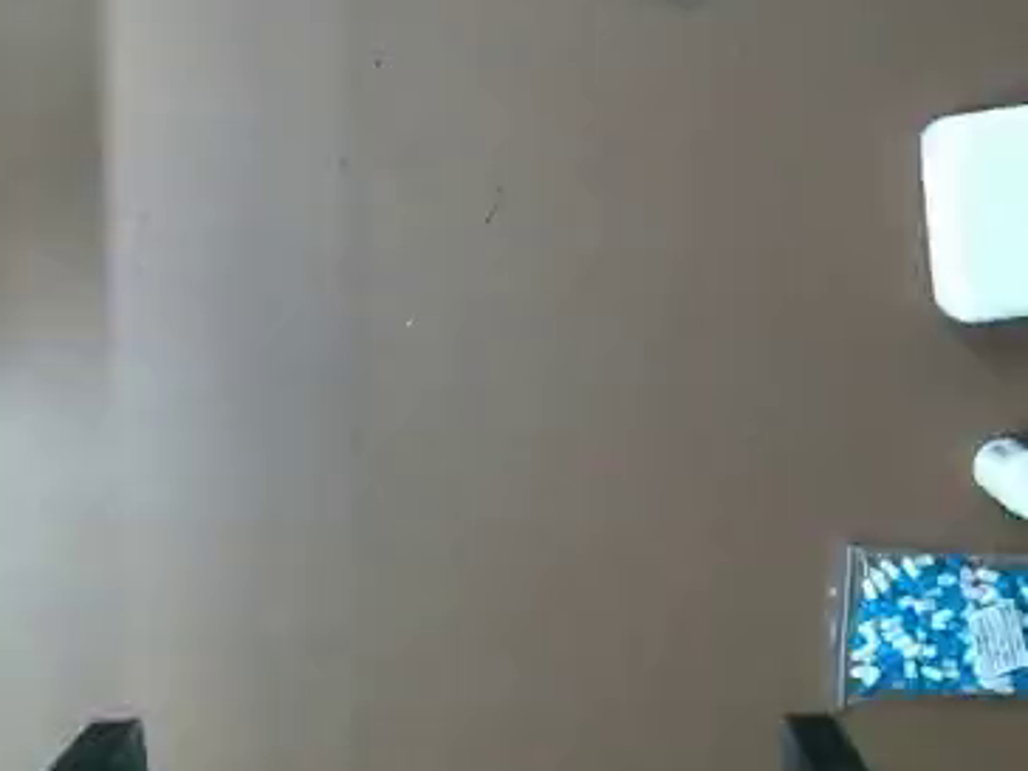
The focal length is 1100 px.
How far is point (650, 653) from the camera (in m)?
0.636
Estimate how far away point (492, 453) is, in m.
0.619
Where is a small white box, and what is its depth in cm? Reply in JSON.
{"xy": [998, 168], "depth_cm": 55.8}
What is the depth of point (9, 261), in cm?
60.6
